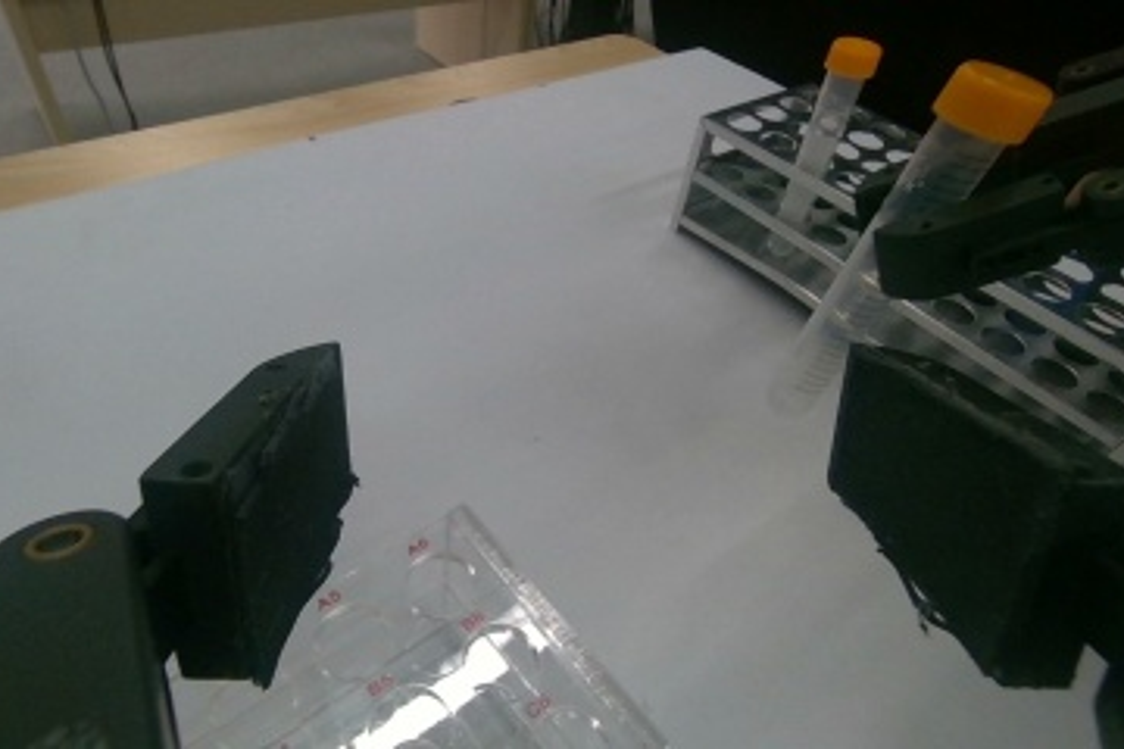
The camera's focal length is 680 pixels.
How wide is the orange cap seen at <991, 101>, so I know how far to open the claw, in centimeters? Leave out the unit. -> 2.1
